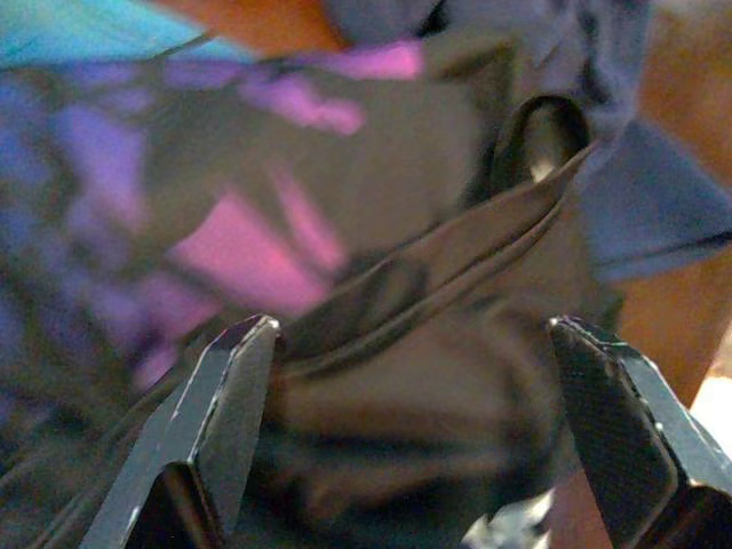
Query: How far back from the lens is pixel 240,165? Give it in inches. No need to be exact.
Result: About 5in.
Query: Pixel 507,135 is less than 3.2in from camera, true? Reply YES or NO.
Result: NO.
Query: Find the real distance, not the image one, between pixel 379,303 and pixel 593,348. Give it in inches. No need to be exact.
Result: Best guess: 2in.
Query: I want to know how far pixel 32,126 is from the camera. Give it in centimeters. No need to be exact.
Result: It's 13cm away.
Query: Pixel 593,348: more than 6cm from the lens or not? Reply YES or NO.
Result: YES.
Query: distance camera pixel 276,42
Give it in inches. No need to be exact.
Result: Looks like 9in.
